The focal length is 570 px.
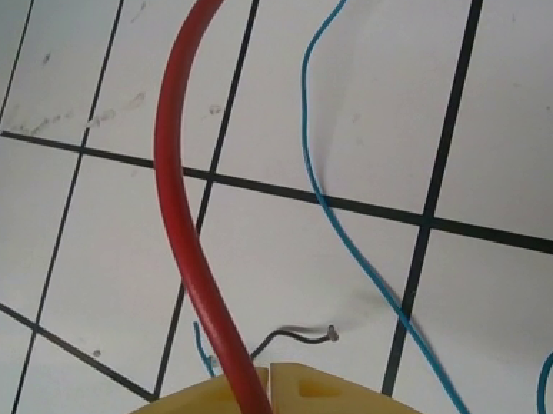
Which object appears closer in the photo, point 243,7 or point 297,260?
point 297,260

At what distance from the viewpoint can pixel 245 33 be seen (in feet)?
0.819

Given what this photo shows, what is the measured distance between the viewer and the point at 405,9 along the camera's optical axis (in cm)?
20.5

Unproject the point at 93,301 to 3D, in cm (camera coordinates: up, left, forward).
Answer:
(-4.7, 9.1, 27.9)

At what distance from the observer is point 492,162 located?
17.9 cm

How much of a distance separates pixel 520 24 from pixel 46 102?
0.268 meters

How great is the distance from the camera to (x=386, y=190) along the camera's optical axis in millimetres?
199

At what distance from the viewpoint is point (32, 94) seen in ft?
1.138

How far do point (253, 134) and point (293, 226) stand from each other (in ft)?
0.148

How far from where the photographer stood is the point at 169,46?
278 mm

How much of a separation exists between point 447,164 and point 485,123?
1.7 centimetres

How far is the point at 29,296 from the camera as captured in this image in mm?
313

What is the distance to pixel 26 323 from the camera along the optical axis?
1.018ft

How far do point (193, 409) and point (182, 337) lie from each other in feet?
0.564

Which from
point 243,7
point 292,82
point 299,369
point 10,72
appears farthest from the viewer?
point 10,72

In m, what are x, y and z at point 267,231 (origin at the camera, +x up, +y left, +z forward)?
(-0.010, 0.003, 0.225)

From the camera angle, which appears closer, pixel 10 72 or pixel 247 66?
pixel 247 66
